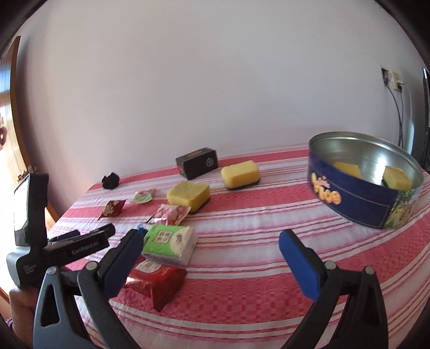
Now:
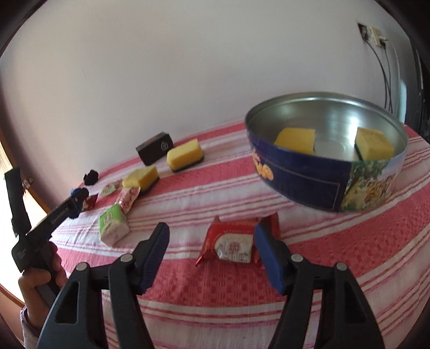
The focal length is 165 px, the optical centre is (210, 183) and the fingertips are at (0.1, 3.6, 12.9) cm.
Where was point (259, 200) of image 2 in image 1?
[327, 221]
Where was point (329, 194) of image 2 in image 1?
[380, 214]
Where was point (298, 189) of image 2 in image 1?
[360, 211]
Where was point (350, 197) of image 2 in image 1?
[392, 216]
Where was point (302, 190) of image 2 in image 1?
[362, 212]
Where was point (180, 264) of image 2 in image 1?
[273, 280]
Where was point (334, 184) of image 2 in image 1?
[385, 206]
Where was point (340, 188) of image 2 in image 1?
[389, 209]
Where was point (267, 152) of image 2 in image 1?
[338, 178]
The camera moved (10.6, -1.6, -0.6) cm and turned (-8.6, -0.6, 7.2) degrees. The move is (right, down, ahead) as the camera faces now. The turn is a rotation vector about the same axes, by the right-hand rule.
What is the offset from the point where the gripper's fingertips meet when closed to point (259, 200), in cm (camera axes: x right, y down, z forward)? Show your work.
Same point in image 1: (327, 221)
Lens distortion: too large to triangulate
Depth ≈ 18.7 cm
Right of the camera ≈ 5.8 cm
Down from the camera ≈ 2.0 cm
From the fingertips = (right, down, depth) − fingertips = (5.8, 2.0, 18.7) − (0.1, 3.6, 12.9) = (5.7, -1.6, 5.8) cm
Between the fingers? no
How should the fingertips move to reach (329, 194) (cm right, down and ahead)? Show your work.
Same point in image 1: (380, 214)
Lens distortion: too large to triangulate
Depth ≈ 12.3 cm
Right of the camera ≈ 11.0 cm
Down from the camera ≈ 1.0 cm
From the fingertips = (right, down, depth) − fingertips = (11.0, 1.0, 12.3) − (0.1, 3.6, 12.9) = (10.9, -2.6, -0.6) cm
Between the fingers? no
